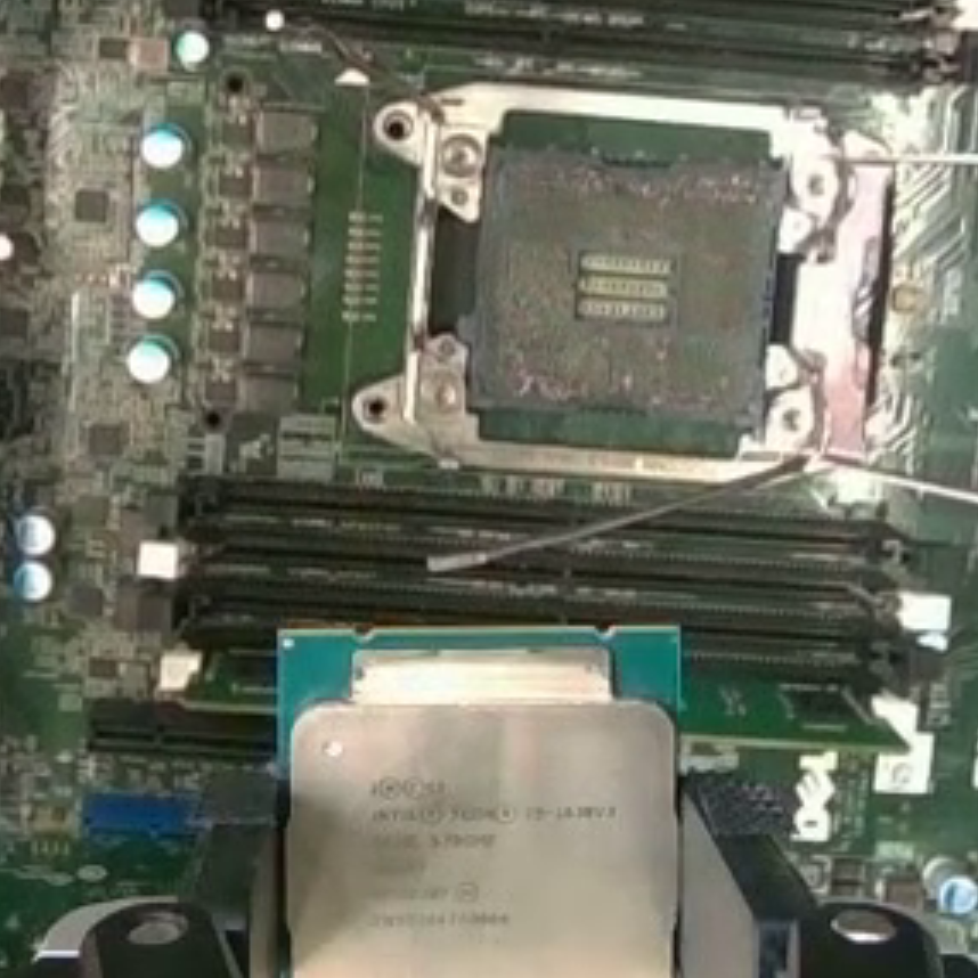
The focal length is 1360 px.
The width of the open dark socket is 9 centimeters.
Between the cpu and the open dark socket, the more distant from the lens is the open dark socket.
